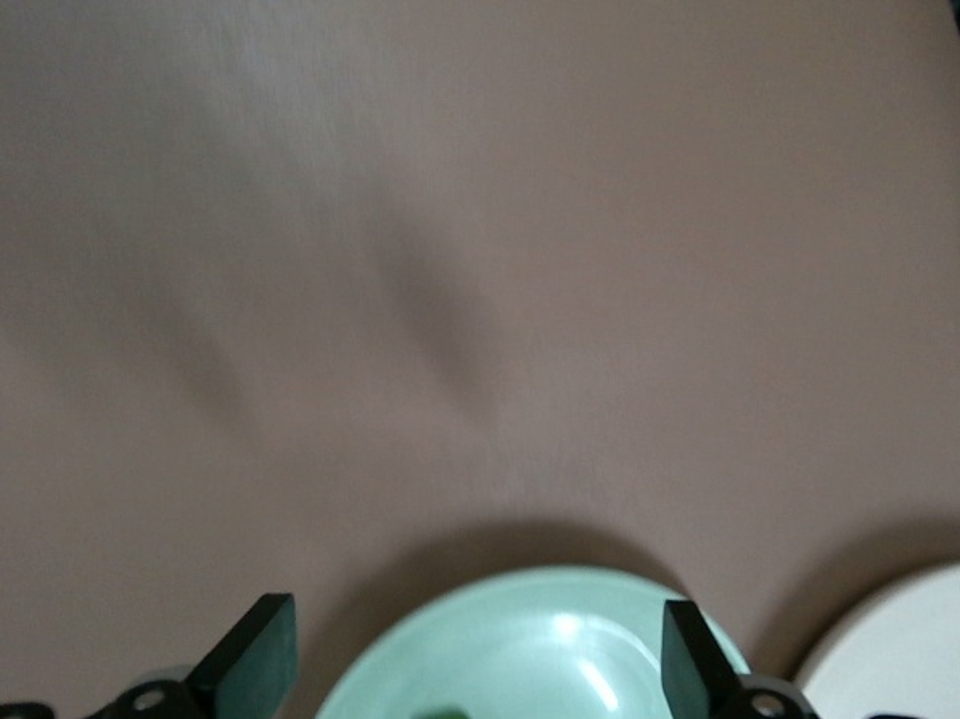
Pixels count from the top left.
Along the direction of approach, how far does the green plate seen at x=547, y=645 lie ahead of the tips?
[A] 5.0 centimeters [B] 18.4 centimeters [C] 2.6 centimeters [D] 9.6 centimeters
[D] 9.6 centimeters
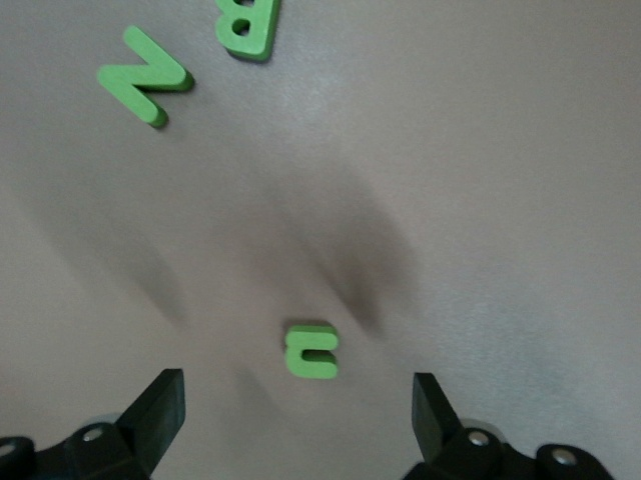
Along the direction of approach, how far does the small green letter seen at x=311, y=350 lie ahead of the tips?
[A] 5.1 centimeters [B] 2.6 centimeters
[B] 2.6 centimeters
